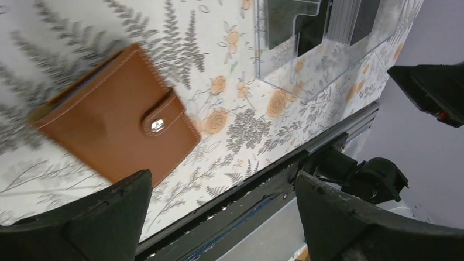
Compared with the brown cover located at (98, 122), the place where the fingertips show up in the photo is lower.
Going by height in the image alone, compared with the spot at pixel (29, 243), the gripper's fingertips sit higher.
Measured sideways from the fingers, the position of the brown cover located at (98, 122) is 77 millimeters left.
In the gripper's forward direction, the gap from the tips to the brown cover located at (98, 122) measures 29 millimeters.
